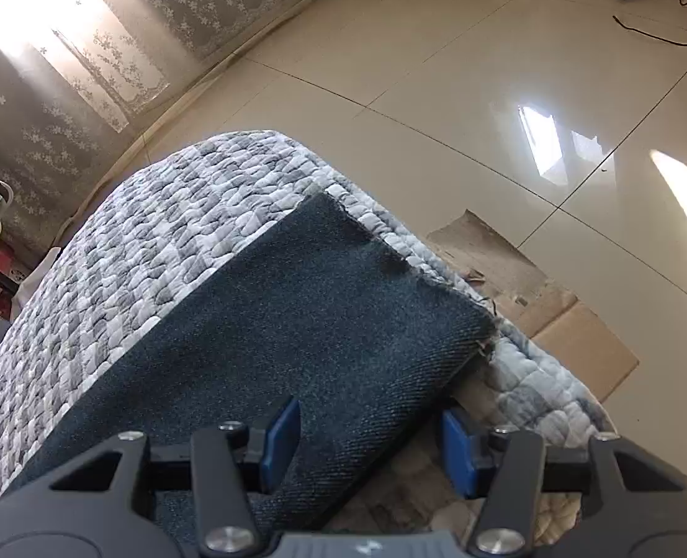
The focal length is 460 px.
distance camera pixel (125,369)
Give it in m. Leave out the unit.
0.215
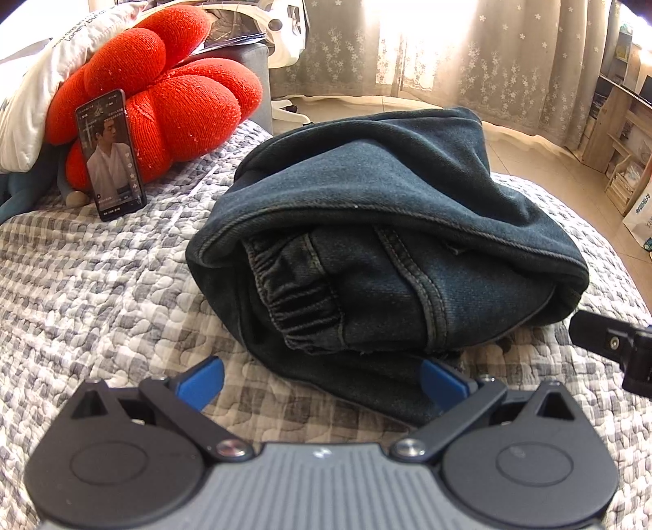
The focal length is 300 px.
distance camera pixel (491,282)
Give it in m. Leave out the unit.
0.154
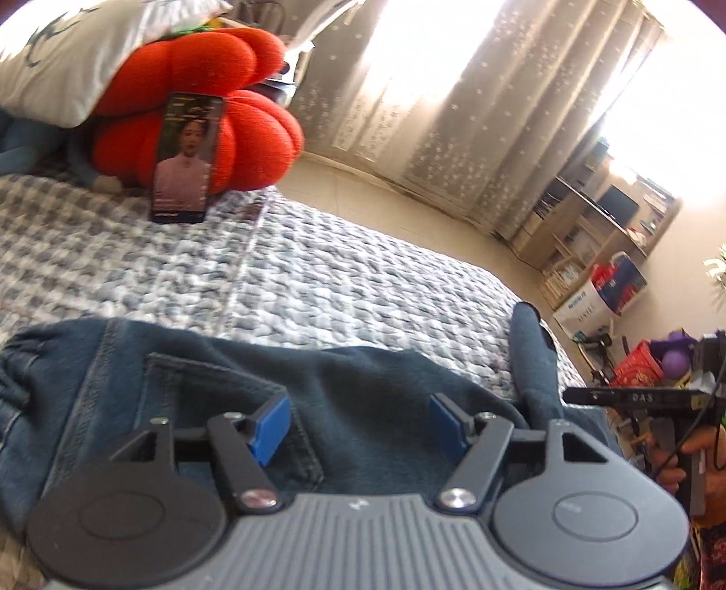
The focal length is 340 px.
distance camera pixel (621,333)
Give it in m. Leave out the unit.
1.555
